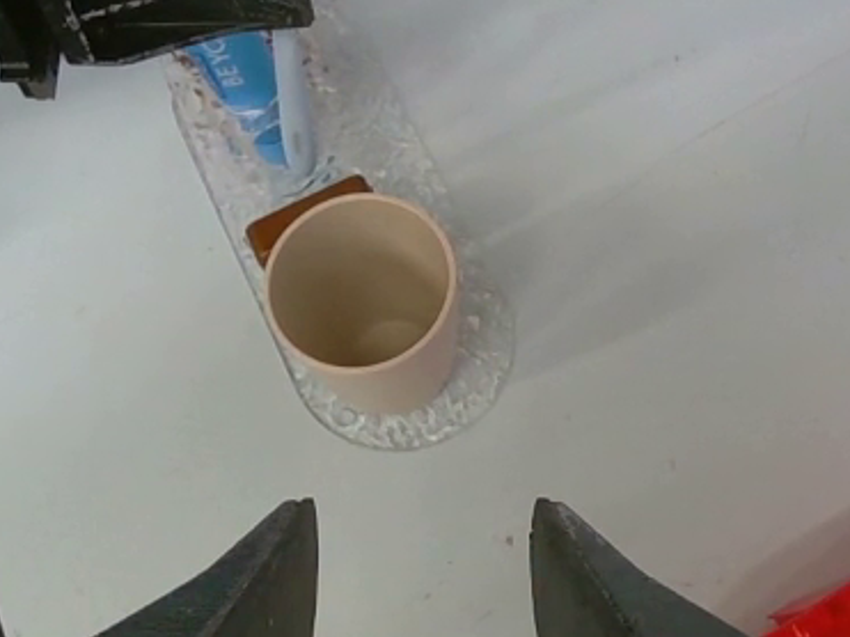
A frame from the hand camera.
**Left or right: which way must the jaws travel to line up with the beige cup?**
Going by the photo, left.

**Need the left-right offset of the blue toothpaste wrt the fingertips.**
About 0.085 m to the left.

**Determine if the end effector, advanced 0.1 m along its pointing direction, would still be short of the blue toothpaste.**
Yes

